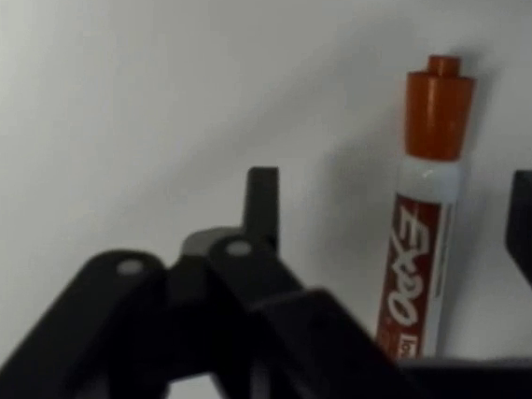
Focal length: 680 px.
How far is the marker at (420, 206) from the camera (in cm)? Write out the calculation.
True size ≈ 1.7 cm
Edge pixels: (394, 204), (456, 211)
Size in pixels = sqrt((456 - 394)^2 + (211 - 204)^2) = 62 px
Depth = focal length * true size / size in pixels = 680 * 1.7 / 62 = 18.6 cm
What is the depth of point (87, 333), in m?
0.099
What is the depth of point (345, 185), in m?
0.204
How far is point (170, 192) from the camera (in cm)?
20.5
